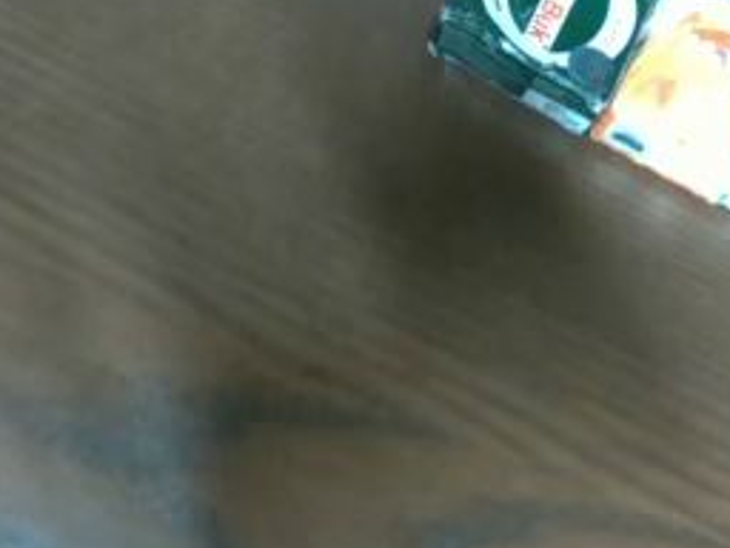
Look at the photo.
### i need the depth for pixel <95, 169>
approx. 288 millimetres

### Depth to pixel <702, 189>, please.
approx. 306 millimetres

### Not the pixel distance, the real one: how far is pixel <64, 38> from pixel <129, 78>?
approx. 23 millimetres

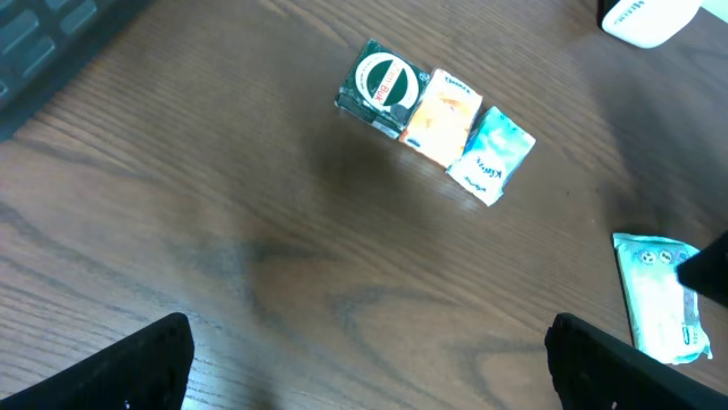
### i need the depth for pixel <463, 232>
approx. 321 millimetres

### Depth to pixel <254, 197>, please.
approx. 276 millimetres

### Not the pixel distance, the real one: how far is pixel <221, 88> from pixel <269, 63>?
approx. 45 millimetres

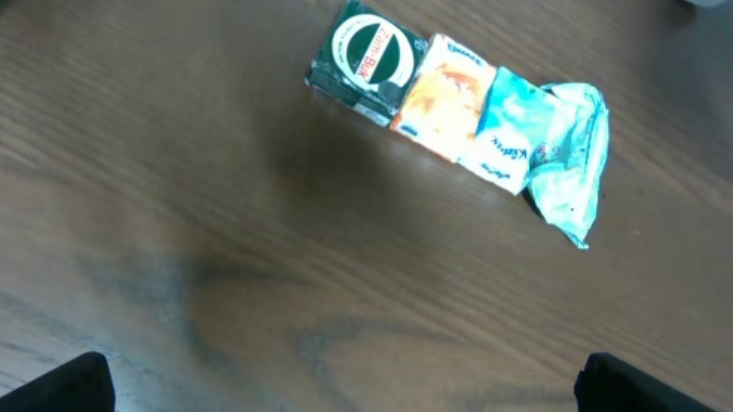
### i need the depth for pixel <344, 164>
approx. 308 millimetres

### Depth to pixel <434, 200>, please.
approx. 325 millimetres

### Not the pixel distance, the real one: how far is pixel <434, 200> from pixel <180, 237>?
approx. 162 millimetres

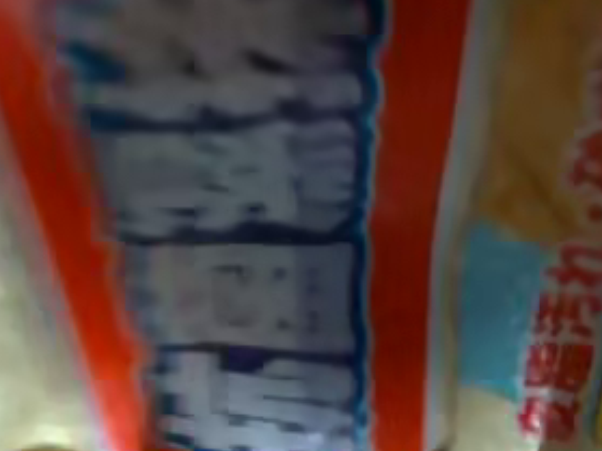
### i need the depth for pixel <516, 134>
approx. 93 millimetres

### Depth to pixel <493, 186>, please.
approx. 95 millimetres

### Not the pixel distance, the real one: how far is pixel <493, 186> from pixel <516, 134>?
approx. 7 millimetres

